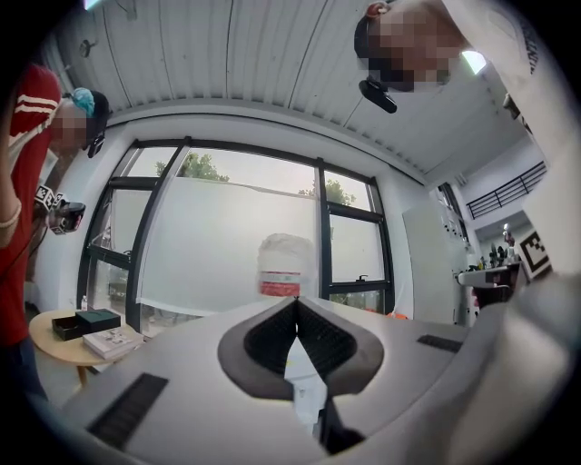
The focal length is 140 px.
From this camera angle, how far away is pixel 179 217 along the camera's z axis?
41.43 inches

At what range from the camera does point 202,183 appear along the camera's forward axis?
1202 mm

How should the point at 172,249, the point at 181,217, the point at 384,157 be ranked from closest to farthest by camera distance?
1. the point at 172,249
2. the point at 181,217
3. the point at 384,157

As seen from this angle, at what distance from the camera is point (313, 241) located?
1318 mm

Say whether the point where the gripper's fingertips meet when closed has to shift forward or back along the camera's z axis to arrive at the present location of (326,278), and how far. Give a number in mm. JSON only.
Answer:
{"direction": "forward", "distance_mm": 1049}

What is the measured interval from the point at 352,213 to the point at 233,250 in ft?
4.179

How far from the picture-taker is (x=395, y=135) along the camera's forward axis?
1.348 metres

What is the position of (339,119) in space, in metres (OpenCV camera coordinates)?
(0.554, -1.344, 1.312)

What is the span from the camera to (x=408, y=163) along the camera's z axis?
1.684 m

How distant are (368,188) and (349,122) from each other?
0.943 m

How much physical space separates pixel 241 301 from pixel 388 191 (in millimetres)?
2084

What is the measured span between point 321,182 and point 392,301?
1574 mm

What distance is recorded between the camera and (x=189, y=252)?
3.283ft

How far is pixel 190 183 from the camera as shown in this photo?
1.166 m

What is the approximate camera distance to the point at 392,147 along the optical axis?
153.3 cm

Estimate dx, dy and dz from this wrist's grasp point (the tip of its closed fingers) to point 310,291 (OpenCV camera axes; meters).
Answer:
(0.071, 0.210, 0.471)

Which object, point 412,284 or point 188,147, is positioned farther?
point 188,147

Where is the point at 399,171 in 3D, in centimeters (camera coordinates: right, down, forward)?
(165.4, -94.2, 169.0)

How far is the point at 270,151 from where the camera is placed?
1.491 meters

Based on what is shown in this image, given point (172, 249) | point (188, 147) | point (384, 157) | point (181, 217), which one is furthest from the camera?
point (384, 157)

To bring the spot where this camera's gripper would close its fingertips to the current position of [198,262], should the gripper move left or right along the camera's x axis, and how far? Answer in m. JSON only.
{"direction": "left", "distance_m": 0.794}

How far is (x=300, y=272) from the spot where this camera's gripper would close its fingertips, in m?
0.459

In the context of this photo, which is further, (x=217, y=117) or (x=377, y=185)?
(x=377, y=185)

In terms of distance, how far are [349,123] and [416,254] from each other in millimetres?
1670

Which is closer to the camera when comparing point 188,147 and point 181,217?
point 181,217

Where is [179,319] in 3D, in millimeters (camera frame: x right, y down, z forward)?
(-935, 722, 827)

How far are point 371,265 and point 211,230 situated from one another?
1.660 m
